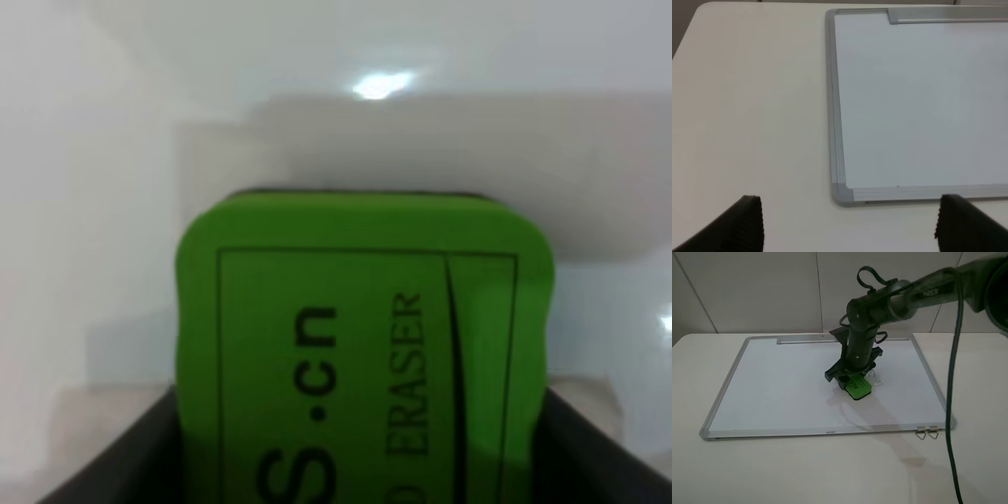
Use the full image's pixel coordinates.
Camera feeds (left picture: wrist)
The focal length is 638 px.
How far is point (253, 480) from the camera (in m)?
0.099
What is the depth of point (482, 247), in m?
0.093
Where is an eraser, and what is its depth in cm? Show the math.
Position in the image: (362, 348)
Edge pixels: (176, 347), (544, 347)
Size in the image = 544 - 176 = 368 px
Physical size ~ 5.5 cm
Distance from the camera = focal length * physical size / size in the image = 638 * 5.5 / 368 = 9.5 cm
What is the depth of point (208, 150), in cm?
12.0
